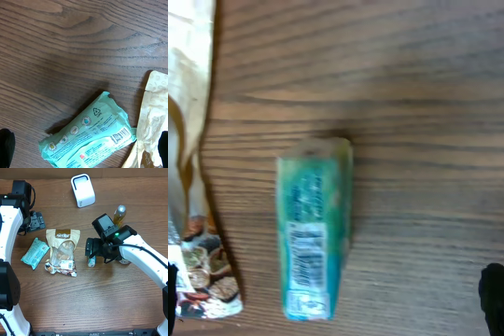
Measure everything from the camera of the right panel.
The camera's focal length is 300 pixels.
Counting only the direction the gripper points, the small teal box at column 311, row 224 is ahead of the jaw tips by 2.9 cm.
